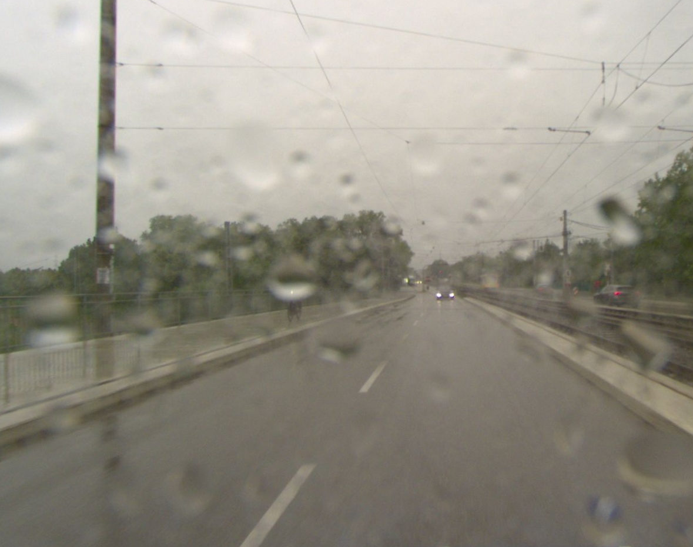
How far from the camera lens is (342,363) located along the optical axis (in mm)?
11304

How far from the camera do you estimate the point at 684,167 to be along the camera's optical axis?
42.4 meters

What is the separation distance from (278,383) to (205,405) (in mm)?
1483

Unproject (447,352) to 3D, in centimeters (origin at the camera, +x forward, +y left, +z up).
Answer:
(1218, -243, -186)

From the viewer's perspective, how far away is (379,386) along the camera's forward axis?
839 cm

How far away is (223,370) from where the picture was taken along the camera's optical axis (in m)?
11.3

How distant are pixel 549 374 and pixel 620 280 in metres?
64.9

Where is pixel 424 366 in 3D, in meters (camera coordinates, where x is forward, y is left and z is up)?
(10.24, -1.58, -1.81)

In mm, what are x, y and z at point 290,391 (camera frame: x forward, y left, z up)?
(8651, 764, -1848)

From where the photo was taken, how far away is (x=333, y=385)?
9.00 metres

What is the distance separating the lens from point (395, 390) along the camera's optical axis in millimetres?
8112

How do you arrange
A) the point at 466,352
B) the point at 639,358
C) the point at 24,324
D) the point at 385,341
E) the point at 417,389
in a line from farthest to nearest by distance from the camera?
the point at 385,341, the point at 24,324, the point at 466,352, the point at 639,358, the point at 417,389

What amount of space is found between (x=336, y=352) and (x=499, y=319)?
9392 mm

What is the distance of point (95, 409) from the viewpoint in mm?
7585

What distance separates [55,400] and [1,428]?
50.5 inches

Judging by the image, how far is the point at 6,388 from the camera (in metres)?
9.13

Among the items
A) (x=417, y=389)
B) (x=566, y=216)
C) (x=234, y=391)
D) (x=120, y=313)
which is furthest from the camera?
(x=566, y=216)

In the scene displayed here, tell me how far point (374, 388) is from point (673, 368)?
210 inches

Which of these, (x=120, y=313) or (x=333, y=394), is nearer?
(x=333, y=394)

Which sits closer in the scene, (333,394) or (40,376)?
(333,394)

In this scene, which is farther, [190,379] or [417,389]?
[190,379]

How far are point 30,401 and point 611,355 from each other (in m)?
9.71

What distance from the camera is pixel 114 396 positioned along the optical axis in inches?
324
